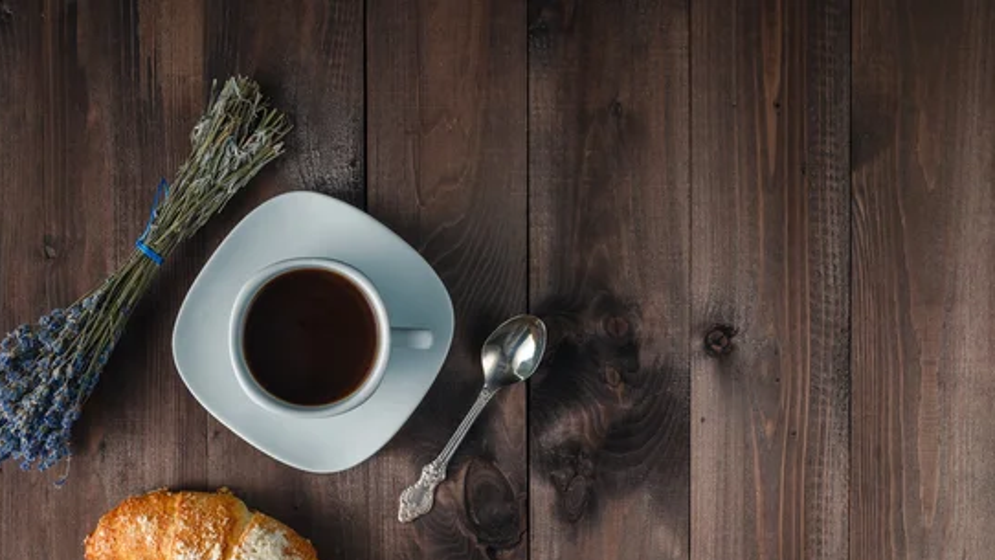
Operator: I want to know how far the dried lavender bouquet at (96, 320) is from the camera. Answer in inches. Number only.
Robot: 30.4
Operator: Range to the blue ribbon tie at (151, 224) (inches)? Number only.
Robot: 30.8
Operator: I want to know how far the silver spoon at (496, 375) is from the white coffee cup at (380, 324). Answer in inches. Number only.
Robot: 3.4
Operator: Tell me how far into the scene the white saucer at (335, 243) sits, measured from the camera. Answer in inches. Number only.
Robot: 30.1
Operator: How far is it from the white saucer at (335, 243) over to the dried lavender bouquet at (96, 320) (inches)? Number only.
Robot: 5.3
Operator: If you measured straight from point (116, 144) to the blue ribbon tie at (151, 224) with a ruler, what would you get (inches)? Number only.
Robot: 2.1
